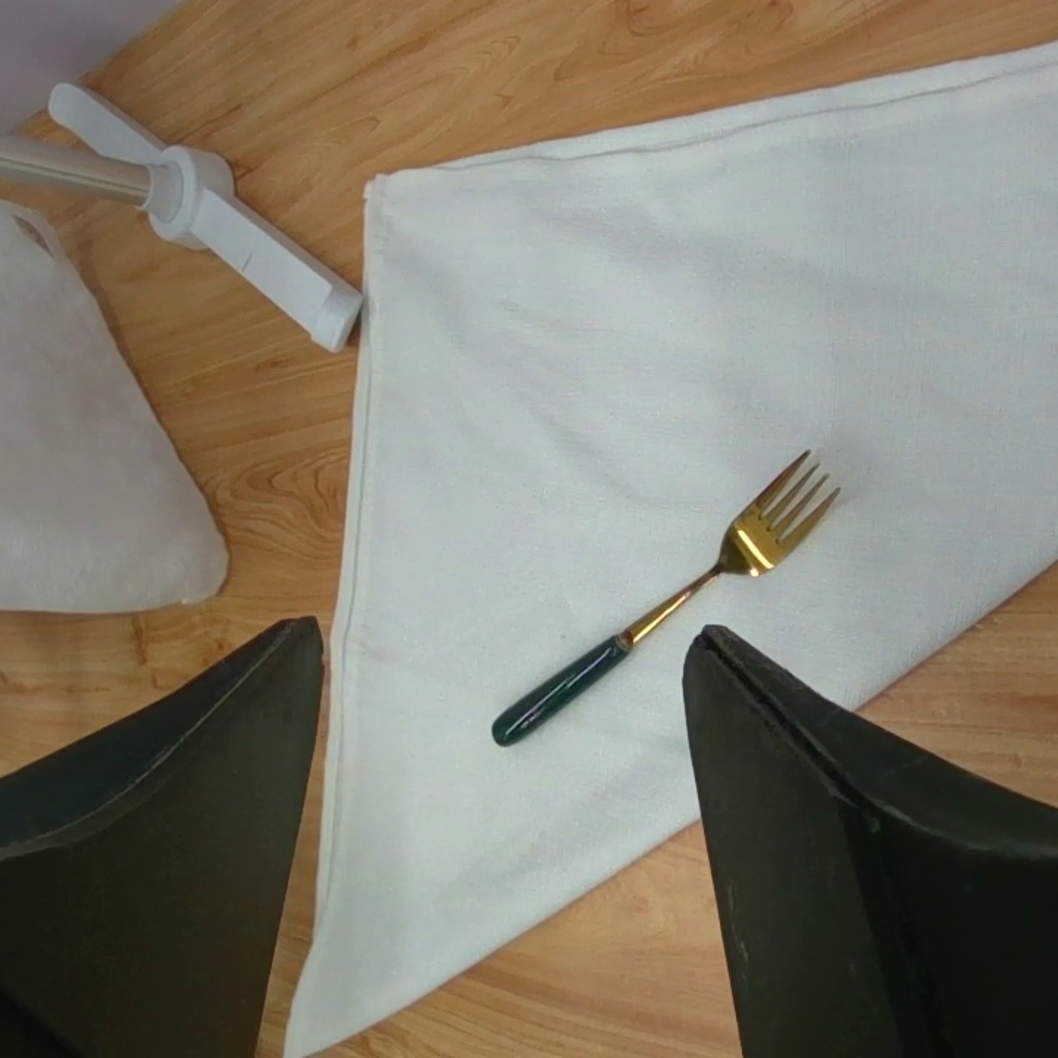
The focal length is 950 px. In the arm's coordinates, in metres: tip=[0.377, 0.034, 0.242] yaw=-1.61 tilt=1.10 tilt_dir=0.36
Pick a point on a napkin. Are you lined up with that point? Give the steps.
Napkin: at (898, 310)
Where the gripper would land if it went straight down: (908, 615)
Error right in the image ≈ 0.003 m
Error up in the image ≈ 0.105 m
Image right, in the arm's axes = (cos(yaw), sin(yaw)) = (cos(-1.61), sin(-1.61)) = (-0.039, -0.999)
Image up, in the arm's axes = (-sin(yaw), cos(yaw)) = (0.999, -0.039)
Move = error right × image right + error up × image up = 0.003 × (-0.039, -0.999) + 0.105 × (0.999, -0.039) = (0.105, -0.007) m
Goal = tip + move = (0.377, 0.034) + (0.105, -0.007) = (0.482, 0.027) m
Length of the move = √(0.105² + (-0.007)²) = 0.105 m
Lined up (within 0.02 m)? 0.105 ≥ 0.02, so no
